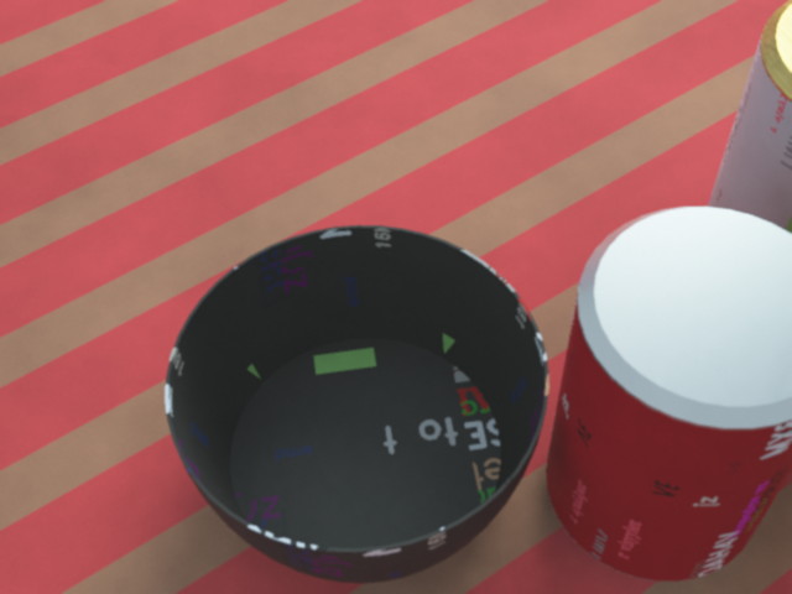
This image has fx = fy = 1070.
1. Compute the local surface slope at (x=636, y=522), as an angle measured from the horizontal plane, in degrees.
90
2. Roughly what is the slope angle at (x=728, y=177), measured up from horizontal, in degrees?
90
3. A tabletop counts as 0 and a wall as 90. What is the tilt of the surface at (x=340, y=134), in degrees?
0
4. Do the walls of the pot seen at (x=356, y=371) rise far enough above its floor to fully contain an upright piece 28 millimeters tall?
yes
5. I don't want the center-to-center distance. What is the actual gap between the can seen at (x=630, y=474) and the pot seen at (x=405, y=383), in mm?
3
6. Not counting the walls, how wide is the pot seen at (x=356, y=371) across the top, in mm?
119
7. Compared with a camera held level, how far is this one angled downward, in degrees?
54
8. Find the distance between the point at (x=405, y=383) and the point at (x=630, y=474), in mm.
116
